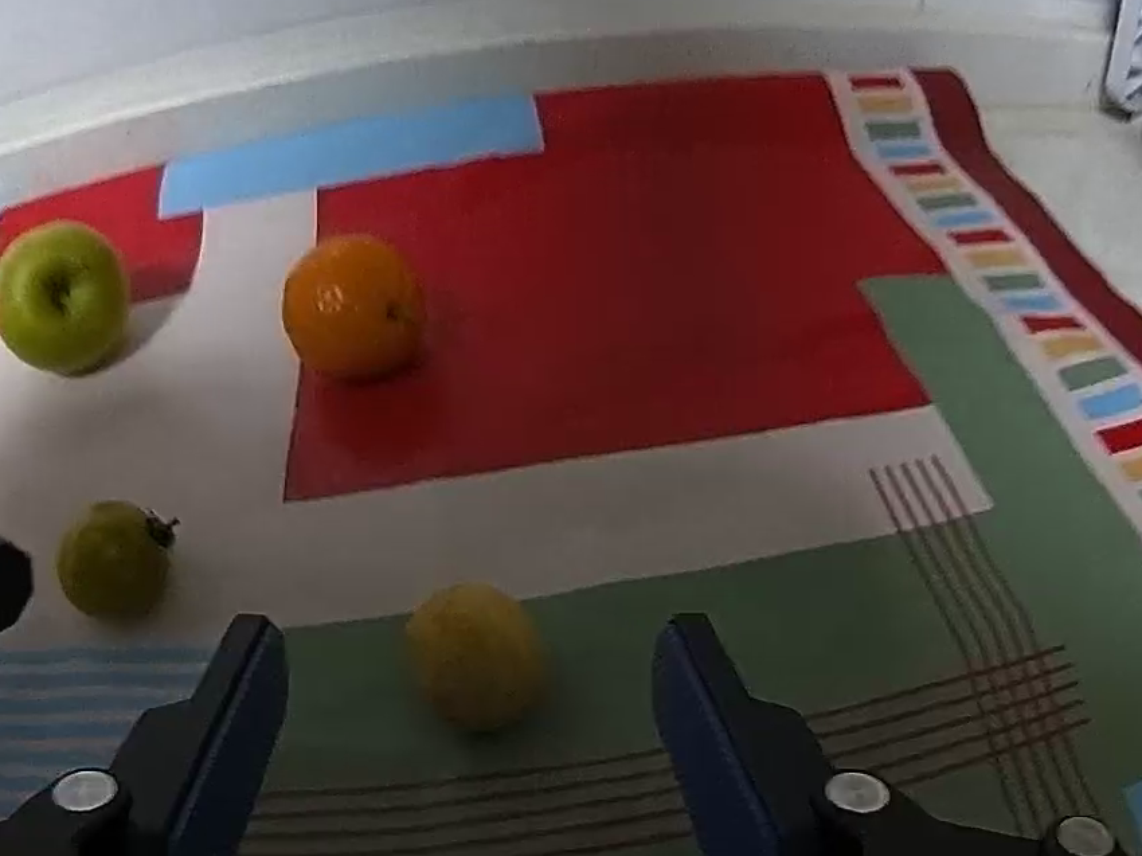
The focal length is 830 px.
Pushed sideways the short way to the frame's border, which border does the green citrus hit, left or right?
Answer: Left.
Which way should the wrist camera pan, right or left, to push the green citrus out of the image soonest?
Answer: Right.
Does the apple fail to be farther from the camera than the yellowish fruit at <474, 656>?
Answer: No.
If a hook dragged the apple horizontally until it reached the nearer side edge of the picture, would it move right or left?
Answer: Left.
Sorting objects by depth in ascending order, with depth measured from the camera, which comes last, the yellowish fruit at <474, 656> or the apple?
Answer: The apple.
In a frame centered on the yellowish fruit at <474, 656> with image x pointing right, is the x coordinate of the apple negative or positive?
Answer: Negative.
